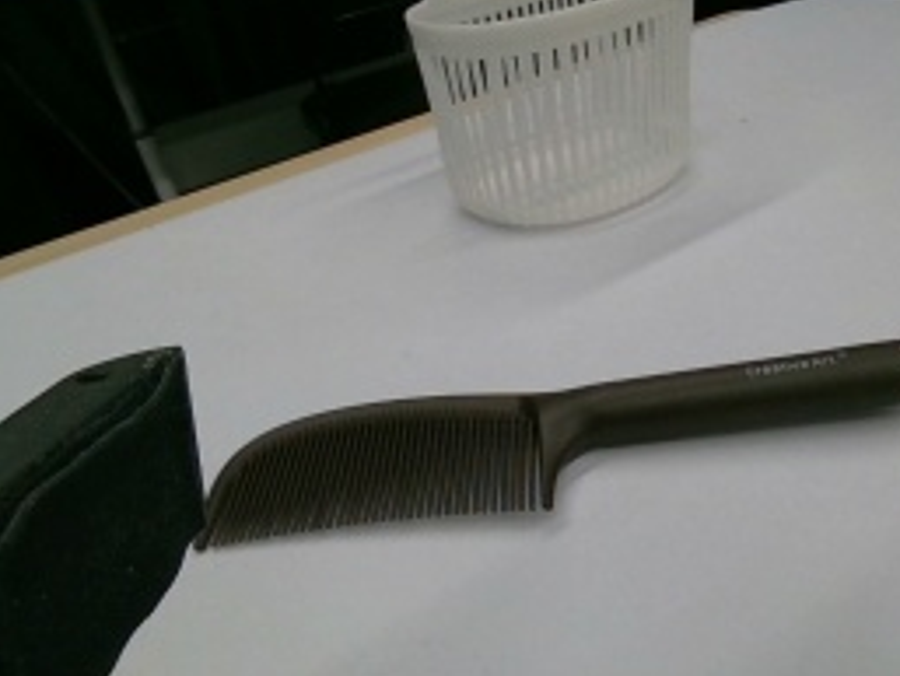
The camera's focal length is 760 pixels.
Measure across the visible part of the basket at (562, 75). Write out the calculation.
Real size ≈ 12.1 cm
Edges: (425, 91), (688, 91)
Size in the image = 688 − 425 = 263 px
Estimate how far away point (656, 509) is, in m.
0.207
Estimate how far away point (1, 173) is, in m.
1.500
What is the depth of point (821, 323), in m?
0.267
